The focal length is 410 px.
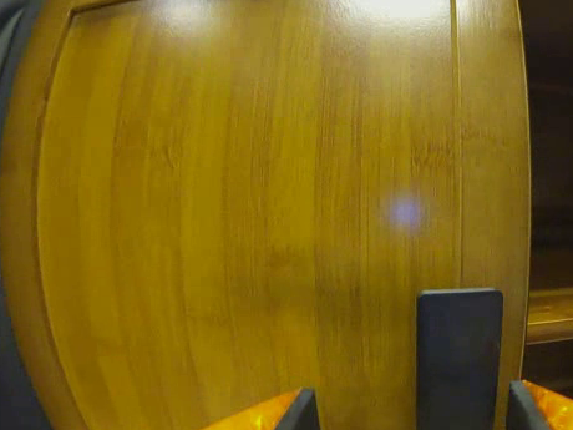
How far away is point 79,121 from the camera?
0.580 ft

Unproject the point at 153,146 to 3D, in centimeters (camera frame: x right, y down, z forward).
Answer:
(-6.1, -3.3, 16.9)

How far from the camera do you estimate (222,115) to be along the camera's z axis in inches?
6.43

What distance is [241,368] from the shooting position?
0.165 metres

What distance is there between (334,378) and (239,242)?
0.249ft

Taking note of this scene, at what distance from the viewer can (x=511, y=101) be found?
142 mm

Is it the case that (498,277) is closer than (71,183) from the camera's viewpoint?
Yes

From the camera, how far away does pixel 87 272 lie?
0.177m

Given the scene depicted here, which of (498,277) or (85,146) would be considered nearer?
(498,277)

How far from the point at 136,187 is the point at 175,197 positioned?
0.069ft

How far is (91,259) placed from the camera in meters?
0.177

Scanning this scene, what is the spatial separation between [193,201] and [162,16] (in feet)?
0.340

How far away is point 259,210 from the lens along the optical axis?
0.161 m

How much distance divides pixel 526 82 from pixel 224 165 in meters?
0.135

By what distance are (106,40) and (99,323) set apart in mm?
156

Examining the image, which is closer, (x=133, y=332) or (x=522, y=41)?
(x=522, y=41)

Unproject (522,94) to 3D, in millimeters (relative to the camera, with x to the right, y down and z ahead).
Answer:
(97, -60, 141)

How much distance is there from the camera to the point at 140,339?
17.3 cm

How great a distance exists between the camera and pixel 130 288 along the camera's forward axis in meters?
0.173

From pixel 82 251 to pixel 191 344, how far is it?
0.072 meters

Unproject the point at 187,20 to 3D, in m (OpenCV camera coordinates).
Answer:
(-0.054, -0.101, 0.165)
